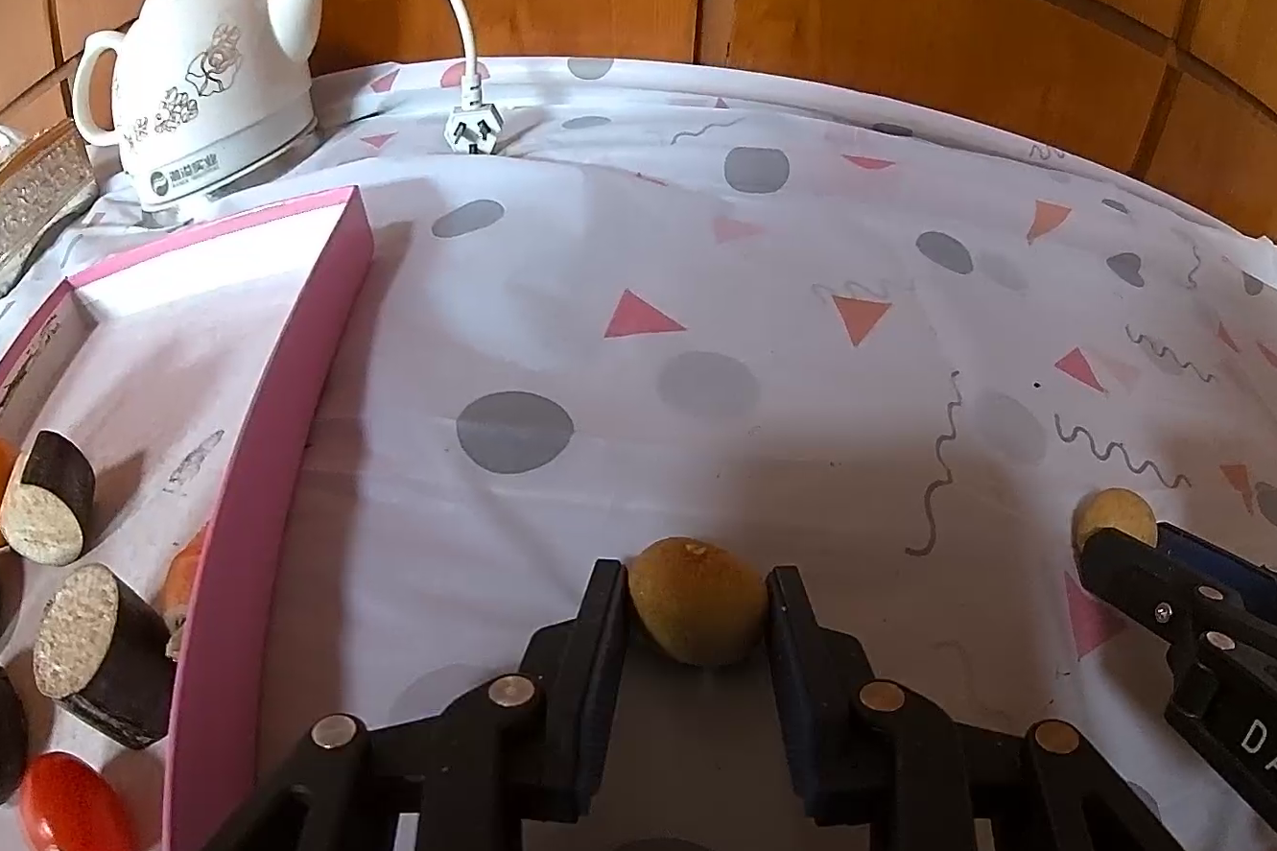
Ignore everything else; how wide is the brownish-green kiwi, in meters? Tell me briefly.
I'd say 0.026 meters.
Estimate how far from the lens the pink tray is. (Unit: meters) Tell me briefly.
I'd estimate 0.148 meters.
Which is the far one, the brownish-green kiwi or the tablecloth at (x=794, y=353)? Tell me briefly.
The tablecloth is the farther one.
